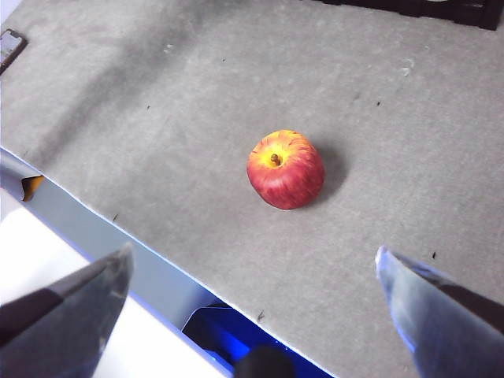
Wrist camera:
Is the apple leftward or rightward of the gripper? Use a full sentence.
The lateral correction needed for the apple is to the right.
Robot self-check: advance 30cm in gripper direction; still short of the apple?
No.
